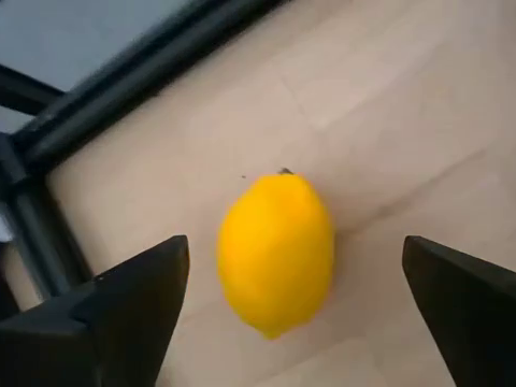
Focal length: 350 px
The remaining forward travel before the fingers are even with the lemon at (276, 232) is 0.02 m.
